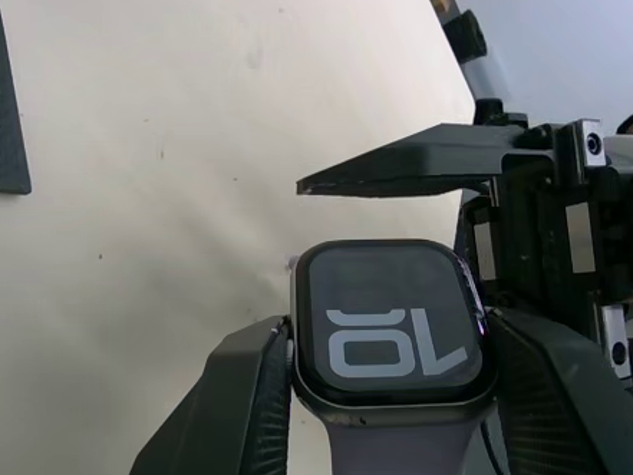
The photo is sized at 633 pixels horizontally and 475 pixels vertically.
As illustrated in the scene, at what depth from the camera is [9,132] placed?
6.16 inches

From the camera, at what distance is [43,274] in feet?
0.509

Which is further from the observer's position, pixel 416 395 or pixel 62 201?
pixel 62 201

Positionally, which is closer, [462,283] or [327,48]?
[462,283]

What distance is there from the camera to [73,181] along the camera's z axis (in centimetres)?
17.3

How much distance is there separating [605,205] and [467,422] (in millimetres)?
87

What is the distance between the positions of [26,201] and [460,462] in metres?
0.133

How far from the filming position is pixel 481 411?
8.8cm

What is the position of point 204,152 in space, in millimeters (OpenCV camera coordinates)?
(-44, -33, 227)

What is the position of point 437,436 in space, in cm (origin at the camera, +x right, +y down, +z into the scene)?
(1.9, 3.2, 8.8)

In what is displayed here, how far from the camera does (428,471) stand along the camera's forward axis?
0.295 feet

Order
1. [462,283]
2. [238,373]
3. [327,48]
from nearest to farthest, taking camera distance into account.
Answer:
1. [238,373]
2. [462,283]
3. [327,48]

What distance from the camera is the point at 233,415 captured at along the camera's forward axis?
0.068 meters

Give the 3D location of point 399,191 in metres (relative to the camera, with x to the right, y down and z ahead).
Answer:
(0.022, -0.012, 0.150)

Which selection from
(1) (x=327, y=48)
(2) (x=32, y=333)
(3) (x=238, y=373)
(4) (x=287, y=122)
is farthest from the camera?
(1) (x=327, y=48)

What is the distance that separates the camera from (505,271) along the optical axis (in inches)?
6.87

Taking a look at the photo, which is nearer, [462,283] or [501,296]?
[462,283]

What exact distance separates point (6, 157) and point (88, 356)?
0.057 m

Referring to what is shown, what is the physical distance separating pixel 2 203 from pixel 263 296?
0.331 ft

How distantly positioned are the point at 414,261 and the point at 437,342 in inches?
0.84

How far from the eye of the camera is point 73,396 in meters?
0.149

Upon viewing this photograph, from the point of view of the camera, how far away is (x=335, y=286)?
10.6 centimetres

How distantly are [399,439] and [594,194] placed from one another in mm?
95
